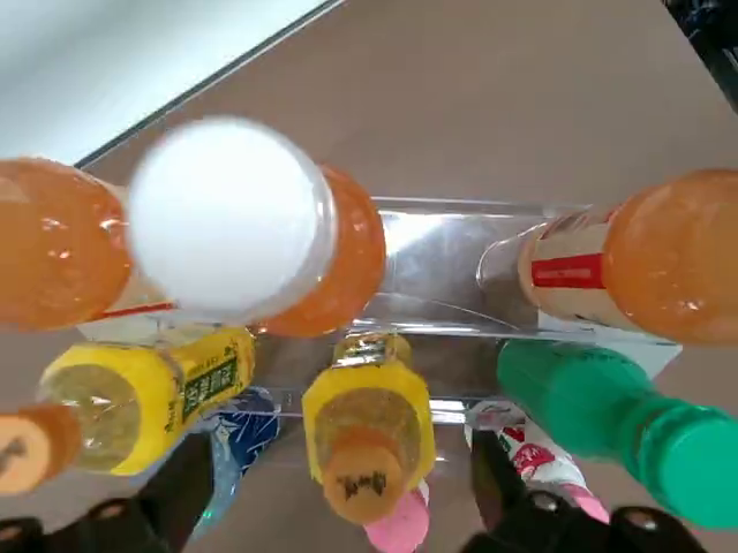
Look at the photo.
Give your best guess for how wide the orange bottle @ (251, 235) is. 1.4 in
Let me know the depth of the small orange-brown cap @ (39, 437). 6.2 in
